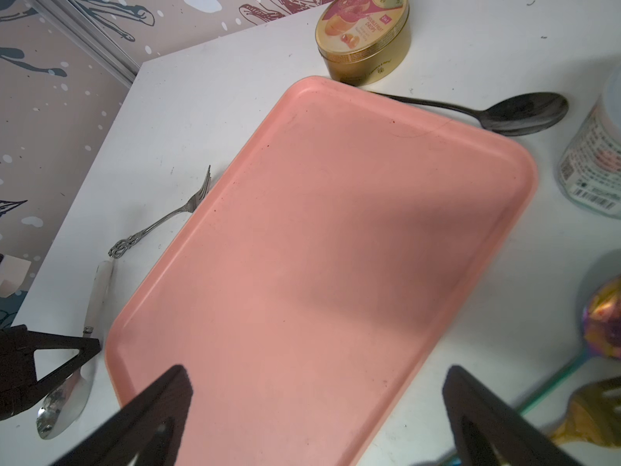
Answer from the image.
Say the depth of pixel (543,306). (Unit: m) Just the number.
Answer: 0.17
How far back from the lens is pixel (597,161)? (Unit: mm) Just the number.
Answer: 149
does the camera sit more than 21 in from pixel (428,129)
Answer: no
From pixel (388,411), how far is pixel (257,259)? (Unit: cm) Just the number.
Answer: 16
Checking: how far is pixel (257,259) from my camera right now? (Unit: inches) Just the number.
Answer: 10
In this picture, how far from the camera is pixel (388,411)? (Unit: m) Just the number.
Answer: 0.18
